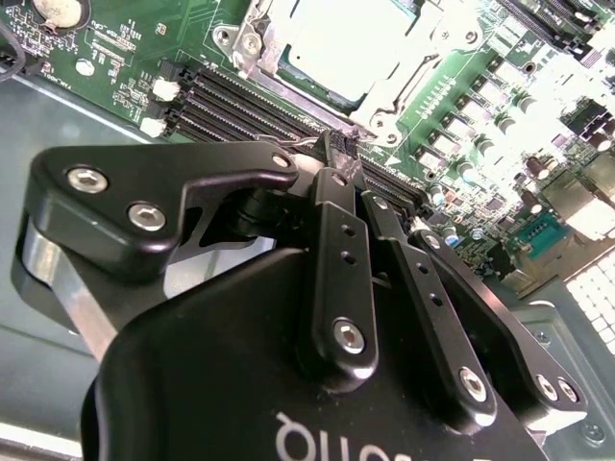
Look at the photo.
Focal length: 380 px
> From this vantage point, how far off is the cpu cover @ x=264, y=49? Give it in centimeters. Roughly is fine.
17 centimeters.
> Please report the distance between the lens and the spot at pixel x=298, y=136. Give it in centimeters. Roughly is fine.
20 centimeters.
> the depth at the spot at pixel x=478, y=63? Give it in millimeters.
173 millimeters.
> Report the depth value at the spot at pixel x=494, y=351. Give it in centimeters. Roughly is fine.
10 centimeters.
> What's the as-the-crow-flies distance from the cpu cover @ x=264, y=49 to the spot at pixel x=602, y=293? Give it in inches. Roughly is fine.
8 inches.
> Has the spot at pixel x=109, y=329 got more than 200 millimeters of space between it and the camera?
Nope.
